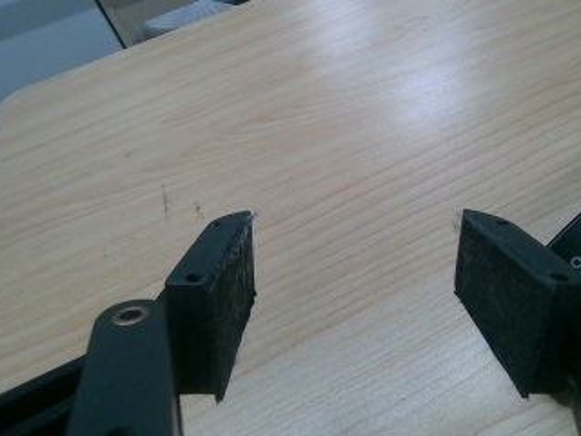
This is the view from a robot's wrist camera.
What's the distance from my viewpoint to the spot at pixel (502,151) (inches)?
9.0 inches

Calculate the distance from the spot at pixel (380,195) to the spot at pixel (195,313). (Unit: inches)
6.8 inches

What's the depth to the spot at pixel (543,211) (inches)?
7.7 inches

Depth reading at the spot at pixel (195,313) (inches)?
2.9 inches

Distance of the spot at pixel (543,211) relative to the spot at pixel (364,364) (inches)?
4.8 inches

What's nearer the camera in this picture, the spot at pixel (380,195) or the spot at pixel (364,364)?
The spot at pixel (364,364)

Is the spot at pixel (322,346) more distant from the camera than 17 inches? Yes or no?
No

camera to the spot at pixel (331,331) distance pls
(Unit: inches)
7.3 inches

